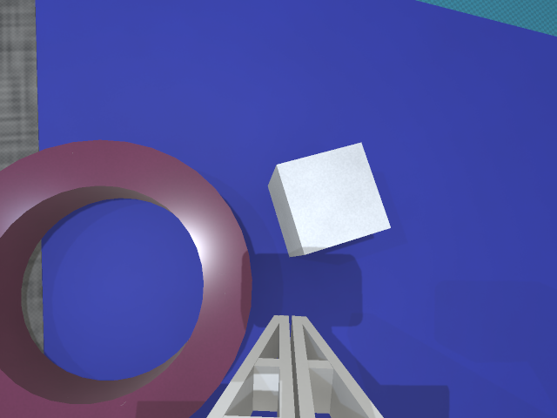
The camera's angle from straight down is 12 degrees.
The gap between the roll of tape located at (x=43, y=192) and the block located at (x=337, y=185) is 1.9 centimeters.
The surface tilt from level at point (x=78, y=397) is 90 degrees.
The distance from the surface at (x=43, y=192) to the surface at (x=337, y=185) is 10.9 centimeters.
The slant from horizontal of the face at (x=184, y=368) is 0 degrees.
